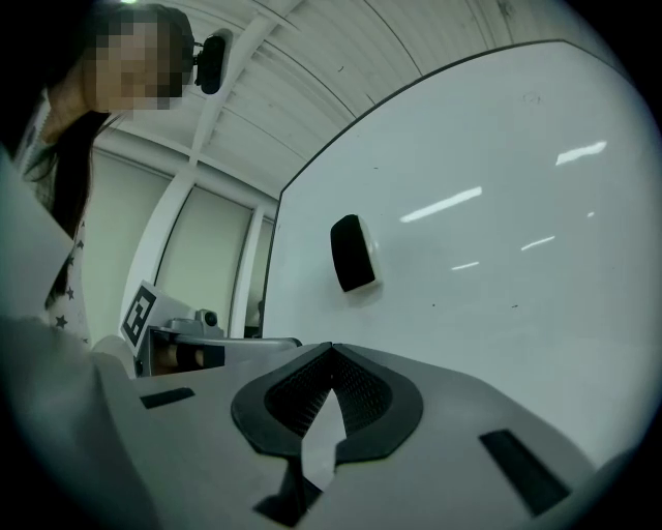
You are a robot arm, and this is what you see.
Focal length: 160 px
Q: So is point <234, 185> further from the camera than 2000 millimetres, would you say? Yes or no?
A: No
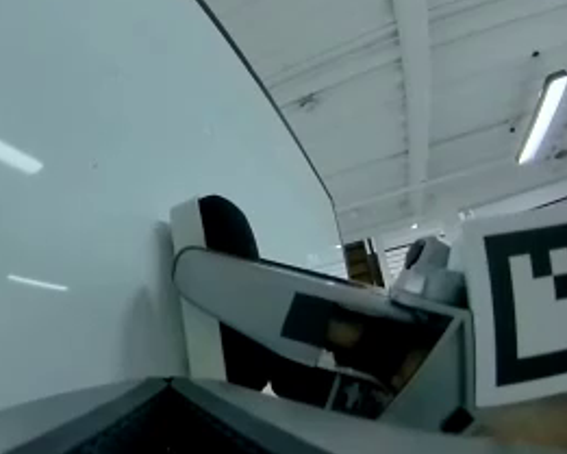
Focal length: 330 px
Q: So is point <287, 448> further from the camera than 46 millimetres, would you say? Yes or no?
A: Yes
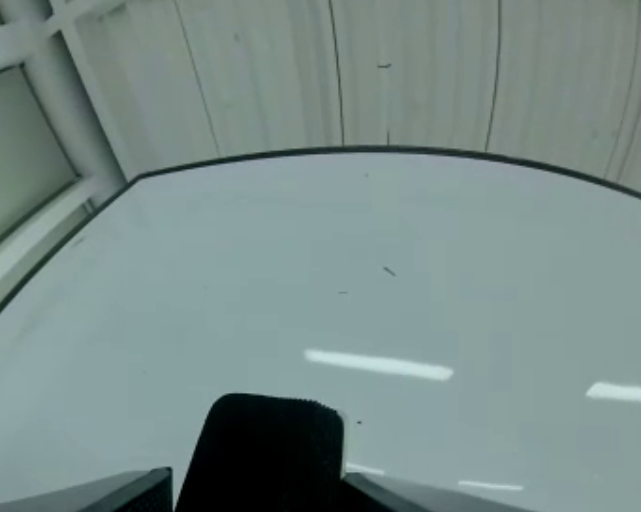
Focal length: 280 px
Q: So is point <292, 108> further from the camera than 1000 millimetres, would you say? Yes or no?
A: Yes
